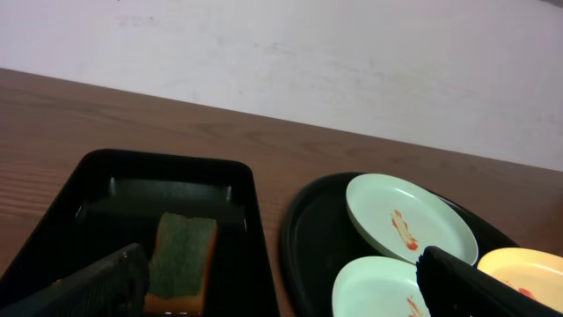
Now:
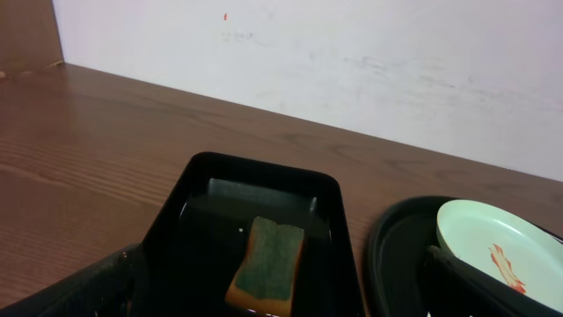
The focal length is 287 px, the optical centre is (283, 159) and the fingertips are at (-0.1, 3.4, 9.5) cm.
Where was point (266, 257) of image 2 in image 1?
[174, 254]
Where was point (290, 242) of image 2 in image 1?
[201, 235]
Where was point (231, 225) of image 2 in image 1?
[140, 225]
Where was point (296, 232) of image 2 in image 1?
[208, 224]
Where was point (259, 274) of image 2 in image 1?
[167, 272]
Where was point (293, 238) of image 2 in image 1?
[204, 230]
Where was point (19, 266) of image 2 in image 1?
out of view
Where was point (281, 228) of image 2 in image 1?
[191, 222]
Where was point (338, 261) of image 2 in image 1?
[253, 246]
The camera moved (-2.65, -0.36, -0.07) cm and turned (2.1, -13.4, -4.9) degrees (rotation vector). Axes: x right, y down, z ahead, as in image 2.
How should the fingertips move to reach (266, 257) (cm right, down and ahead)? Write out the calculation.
Same point in image 1: (174, 254)
Lens distortion: small
With the camera's turn undone = (174, 254) rotated by (-2.1, 13.4, 4.9) degrees = (237, 253)
Disparity in x = 237 - 266 = -29 px
Pixels from centre = 237 - 283 = -46 px
Depth = (focal length * move right - pixels from centre * move ahead) / disparity = (287 * (-2.65) - (-46) * (-0.07)) / (-29) = (-760.55 - 3.22) / (-29) = -763.77 / (-29) = 26.3 cm
Right of the camera = (x - centre x) * depth / focal length = (266 - 283) * 26.3 / 287 = -1.6 cm
Down from the camera = (y - centre y) * depth / focal length = (257 - 159) * 26.3 / 287 = 9.0 cm
From the fingertips = (right, down, depth) - fingertips = (-1.6, 9.0, 26.3) - (-0.1, 3.4, 9.5) = (-1.5, 5.6, 16.8) cm
Would closing now pinch that exact spot? no
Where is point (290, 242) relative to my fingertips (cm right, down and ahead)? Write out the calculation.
Same point in image 1: (201, 235)
Lens distortion: small
With the camera's turn undone = (201, 235) rotated by (-2.1, 13.4, 4.9) degrees = (263, 239)
Disparity in x = 263 - 290 = -27 px
Pixels from centre = 263 - 283 = -20 px
Depth = (focal length * move right - pixels from centre * move ahead) / disparity = (287 * (-2.65) - (-20) * (-0.07)) / (-27) = (-760.55 - 1.4) / (-27) = -761.95 / (-27) = 28.2 cm
Right of the camera = (x - centre x) * depth / focal length = (290 - 283) * 28.2 / 287 = 0.7 cm
Down from the camera = (y - centre y) * depth / focal length = (242 - 159) * 28.2 / 287 = 8.2 cm
From the fingertips = (right, down, depth) - fingertips = (0.7, 8.2, 28.2) - (-0.1, 3.4, 9.5) = (0.8, 4.8, 18.7) cm
Would closing now pinch that exact spot? no
